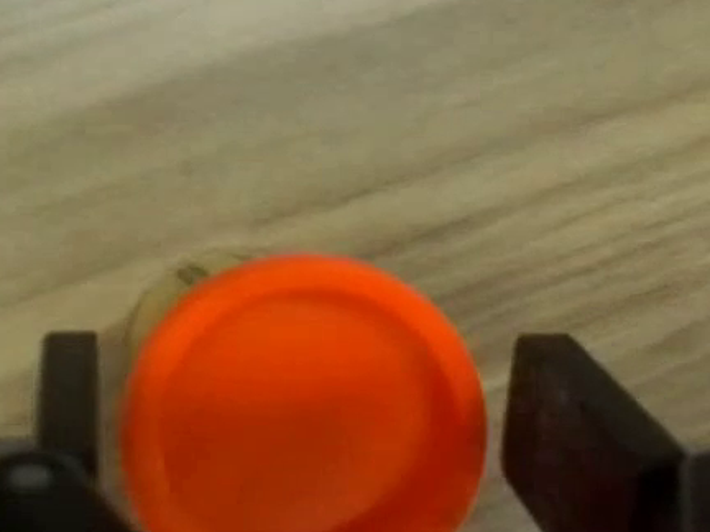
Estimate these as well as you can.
- Determine whether the spot at [114, 426] or the spot at [158, 508] is closer to the camera.
- the spot at [158, 508]
- depth of the spot at [474, 442]
No need to be exact.
- 18 centimeters
- Tell me the distance between the spot at [681, 214] and the flat orange-red lid near [301, 444]. No need to be exact. Don't guess: give "absent" if it isn't shown.
- 10 centimeters
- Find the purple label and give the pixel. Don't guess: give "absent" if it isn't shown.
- absent
